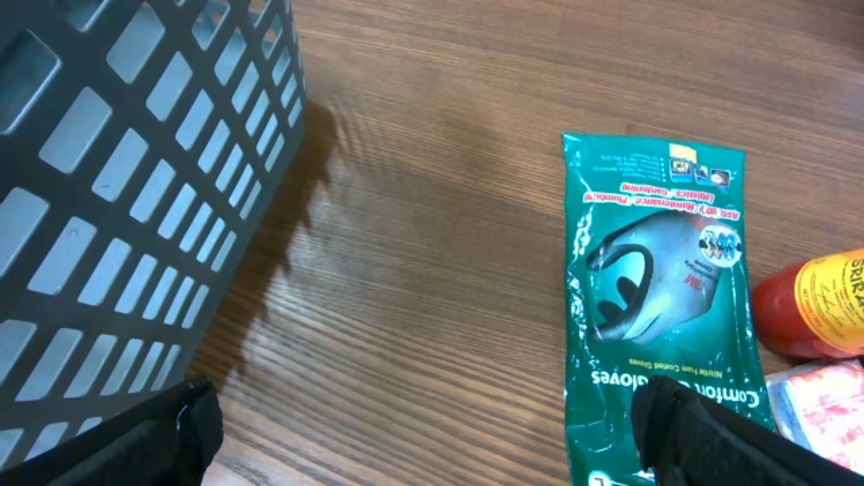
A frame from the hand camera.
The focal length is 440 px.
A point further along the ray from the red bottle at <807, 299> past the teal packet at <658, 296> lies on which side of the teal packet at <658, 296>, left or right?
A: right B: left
B: left
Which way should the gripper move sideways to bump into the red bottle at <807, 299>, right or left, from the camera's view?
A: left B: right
B: right
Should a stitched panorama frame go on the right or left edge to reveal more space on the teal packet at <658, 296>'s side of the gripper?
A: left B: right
B: right
